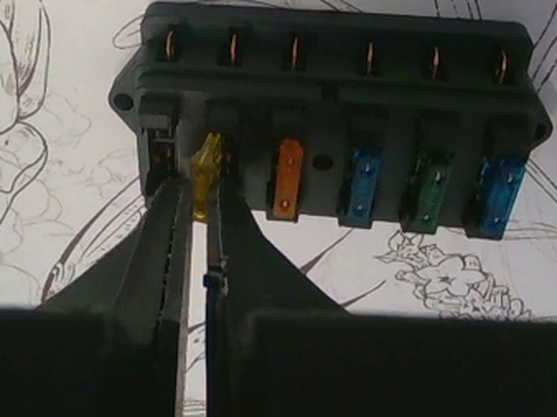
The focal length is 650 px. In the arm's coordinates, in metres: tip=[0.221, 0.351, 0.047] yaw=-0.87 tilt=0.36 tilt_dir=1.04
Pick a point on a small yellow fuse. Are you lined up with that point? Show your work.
Small yellow fuse: pixel (206, 162)
Where the gripper would land: (189, 165)
Error right in the picture ≈ 0.006 m
Error up in the picture ≈ 0.010 m
Picture right, in the arm's axes = (cos(yaw), sin(yaw)) = (cos(-0.87), sin(-0.87)) = (0.645, -0.764)
Picture up, in the arm's axes = (-sin(yaw), cos(yaw)) = (0.764, 0.645)
Move = error right × picture right + error up × picture up = 0.006 × (0.645, -0.764) + 0.010 × (0.764, 0.645) = (0.012, 0.002) m
Goal = tip + move = (0.221, 0.351) + (0.012, 0.002) = (0.233, 0.353) m
Length of the move = √(0.012² + 0.002²) = 0.012 m
Lined up (within 0.02 m)? 0.012 < 0.02, so yes
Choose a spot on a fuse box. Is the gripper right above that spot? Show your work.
Fuse box: pixel (333, 112)
Where the gripper would land: (189, 165)
Error right in the picture ≈ 0.033 m
Error up in the picture ≈ 0.017 m
Picture right, in the arm's axes = (cos(yaw), sin(yaw)) = (cos(-0.87), sin(-0.87)) = (0.645, -0.764)
Picture up, in the arm's axes = (-sin(yaw), cos(yaw)) = (0.764, 0.645)
Move = error right × picture right + error up × picture up = 0.033 × (0.645, -0.764) + 0.017 × (0.764, 0.645) = (0.034, -0.014) m
Goal = tip + move = (0.221, 0.351) + (0.034, -0.014) = (0.255, 0.337) m
Length of the move = √(0.034² + (-0.014)²) = 0.037 m
Lined up (within 0.02 m)? 0.037 ≥ 0.02, so no
